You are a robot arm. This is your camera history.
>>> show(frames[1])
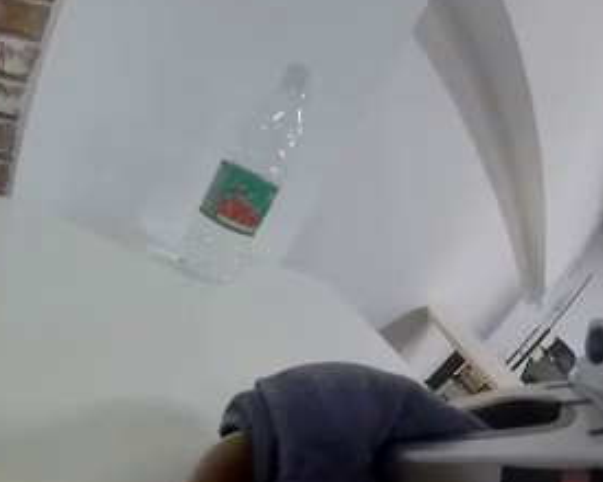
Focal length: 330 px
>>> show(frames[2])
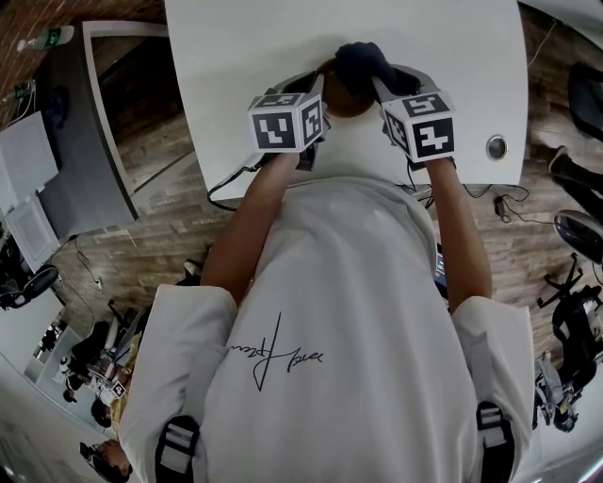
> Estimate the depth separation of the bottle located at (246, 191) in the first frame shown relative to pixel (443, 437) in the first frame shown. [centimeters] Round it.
18 centimeters
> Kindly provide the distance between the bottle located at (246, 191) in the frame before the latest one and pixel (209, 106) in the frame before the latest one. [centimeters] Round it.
13 centimeters
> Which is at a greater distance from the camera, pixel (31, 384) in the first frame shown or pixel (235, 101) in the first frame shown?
Pixel (235, 101) in the first frame shown
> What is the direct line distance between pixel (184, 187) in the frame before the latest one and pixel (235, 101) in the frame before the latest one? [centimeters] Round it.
11 centimeters
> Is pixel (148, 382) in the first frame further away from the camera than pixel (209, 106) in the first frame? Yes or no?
No
